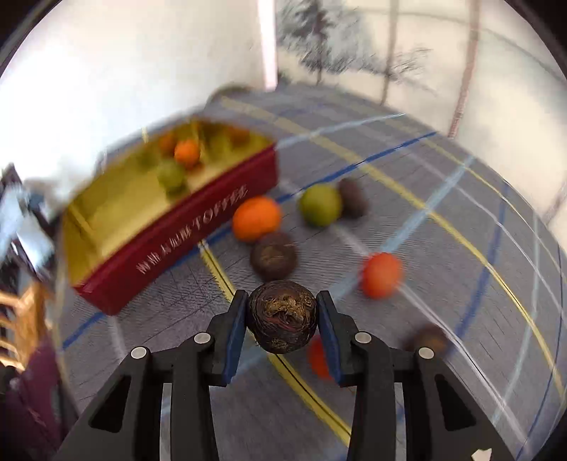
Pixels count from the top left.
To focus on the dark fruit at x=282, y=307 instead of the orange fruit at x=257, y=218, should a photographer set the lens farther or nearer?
Nearer

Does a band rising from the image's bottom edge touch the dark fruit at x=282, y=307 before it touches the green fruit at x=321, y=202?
Yes

